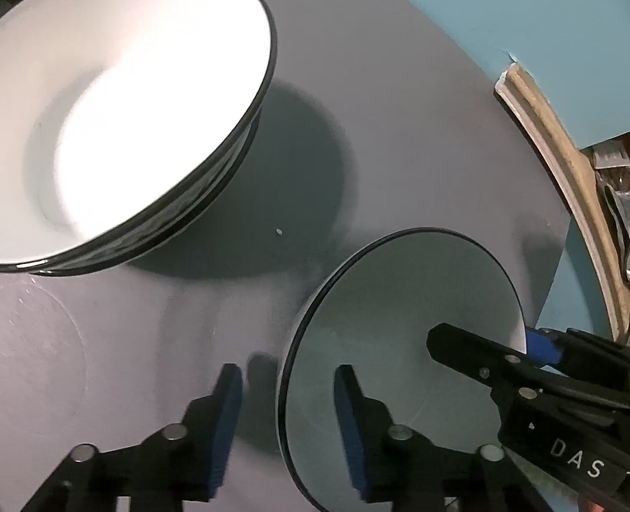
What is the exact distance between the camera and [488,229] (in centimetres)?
19.7

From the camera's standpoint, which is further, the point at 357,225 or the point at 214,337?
the point at 357,225

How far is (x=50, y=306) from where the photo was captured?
4.05 inches

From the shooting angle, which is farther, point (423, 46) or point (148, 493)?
point (423, 46)

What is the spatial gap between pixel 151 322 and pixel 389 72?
0.214 metres

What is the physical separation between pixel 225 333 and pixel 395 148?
0.141 meters

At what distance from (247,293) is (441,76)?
0.227 meters

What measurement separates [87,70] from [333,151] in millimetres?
131

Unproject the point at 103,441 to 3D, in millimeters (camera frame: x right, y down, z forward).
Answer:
(-95, 82, 100)

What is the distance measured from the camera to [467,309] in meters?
0.139

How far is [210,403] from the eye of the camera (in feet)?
0.274

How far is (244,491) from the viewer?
4.60 inches

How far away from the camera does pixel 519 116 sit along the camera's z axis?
237 mm

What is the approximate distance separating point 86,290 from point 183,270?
0.047 m

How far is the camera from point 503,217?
20.6cm

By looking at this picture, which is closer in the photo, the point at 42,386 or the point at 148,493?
the point at 148,493

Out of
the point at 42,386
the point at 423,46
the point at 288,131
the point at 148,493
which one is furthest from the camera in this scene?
the point at 423,46

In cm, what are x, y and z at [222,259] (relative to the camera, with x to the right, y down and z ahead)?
(-4.0, 0.1, 13.4)

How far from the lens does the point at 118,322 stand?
11.4cm

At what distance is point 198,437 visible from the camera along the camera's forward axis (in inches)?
2.65

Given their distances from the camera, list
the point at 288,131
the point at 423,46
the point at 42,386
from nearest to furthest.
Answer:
the point at 42,386 < the point at 288,131 < the point at 423,46

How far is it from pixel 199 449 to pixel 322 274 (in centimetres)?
9.9

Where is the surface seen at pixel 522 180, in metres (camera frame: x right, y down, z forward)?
(0.181, -0.070, 0.227)
